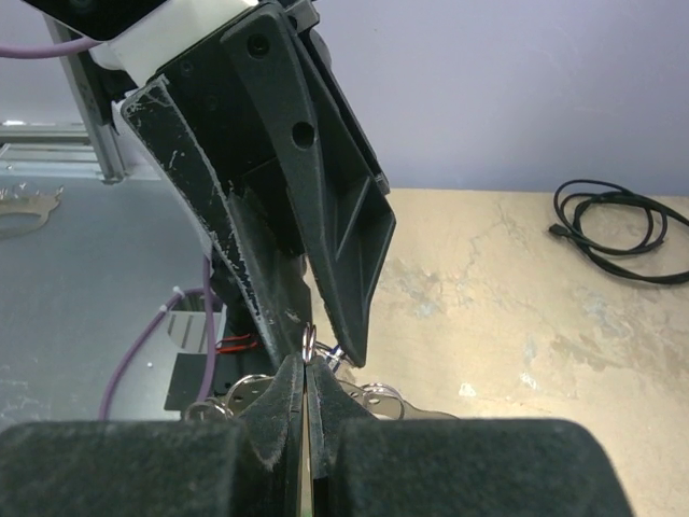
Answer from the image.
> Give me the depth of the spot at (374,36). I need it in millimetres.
590 mm
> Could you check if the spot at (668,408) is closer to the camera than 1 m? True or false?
true
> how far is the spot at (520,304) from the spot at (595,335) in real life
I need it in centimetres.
8.7 cm
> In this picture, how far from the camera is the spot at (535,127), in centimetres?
68.7 cm
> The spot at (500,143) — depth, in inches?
27.7 in
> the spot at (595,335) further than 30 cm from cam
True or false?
true
